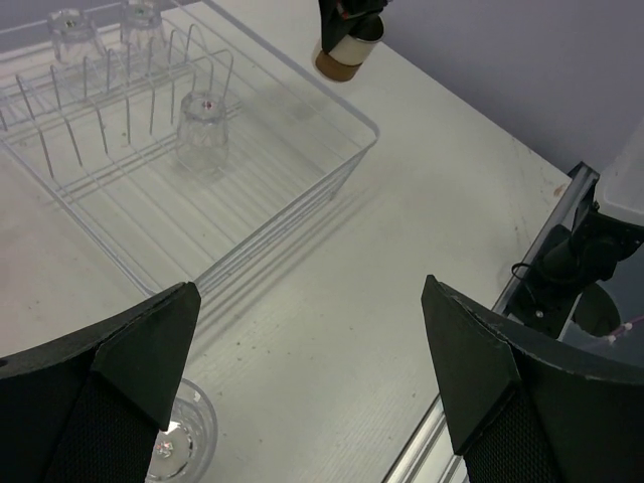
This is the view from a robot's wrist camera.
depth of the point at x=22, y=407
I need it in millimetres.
66 millimetres or so.
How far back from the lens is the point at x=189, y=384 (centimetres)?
35.0 centimetres.
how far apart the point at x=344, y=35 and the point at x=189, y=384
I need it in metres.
Straight line: 0.419 metres.
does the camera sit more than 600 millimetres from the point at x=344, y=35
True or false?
false
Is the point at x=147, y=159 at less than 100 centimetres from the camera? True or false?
true
